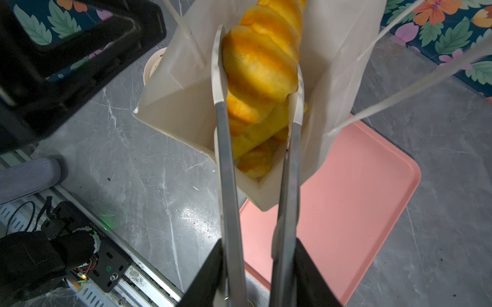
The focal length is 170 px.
How far in the gripper's pointing direction does the pink tray located at [356, 195] lie beyond the fingertips?
Options: 11.6 centimeters | 22.2 centimeters
22.2 centimeters
How far should I advance the hand so its fingertips are level with the paper bag located at [180, 78]?
Options: 5.8 centimeters | 10.0 centimeters | 3.3 centimeters
10.0 centimeters
How far apart sideways are the gripper tips and the pink tray located at [356, 195], and in what direction?
Options: right by 21.3 centimeters | left by 21.3 centimeters
right by 21.3 centimeters
teleop check: sideways distance from claw to the paper bag located at [180, 78]?
Options: left by 6.5 centimeters | right by 6.5 centimeters
left by 6.5 centimeters
In camera terms, does the TCP go up or down to point at the paper bag located at [180, 78]?
Options: up | down
up
